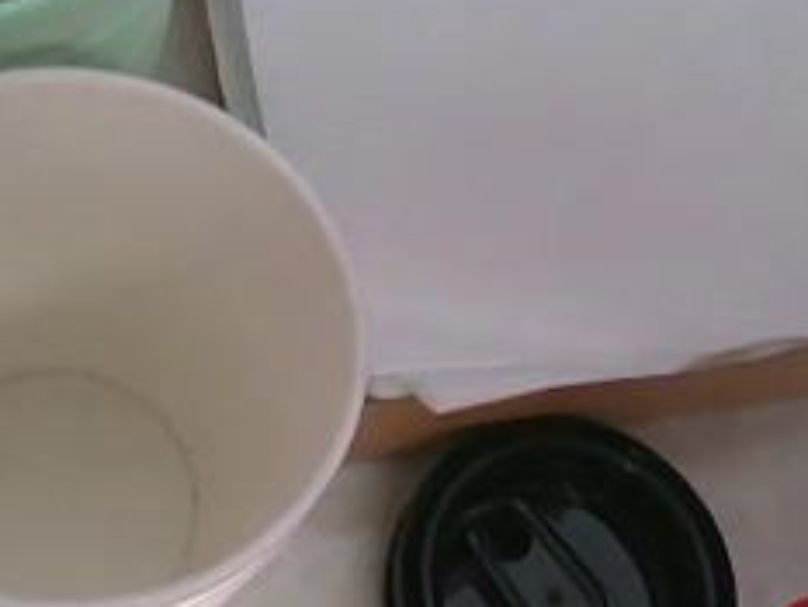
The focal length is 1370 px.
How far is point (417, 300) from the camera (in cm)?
34.3
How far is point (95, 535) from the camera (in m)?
0.295
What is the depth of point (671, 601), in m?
0.364
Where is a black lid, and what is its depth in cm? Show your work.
Pixel: (556, 570)
Opposite edges: (386, 594), (733, 594)
Apparent span = 733 - 386 = 347 px
Physical span ≈ 9.1 cm
Depth = focal length * physical span / apparent span = 1370 * 9.1 / 347 = 35.9 cm
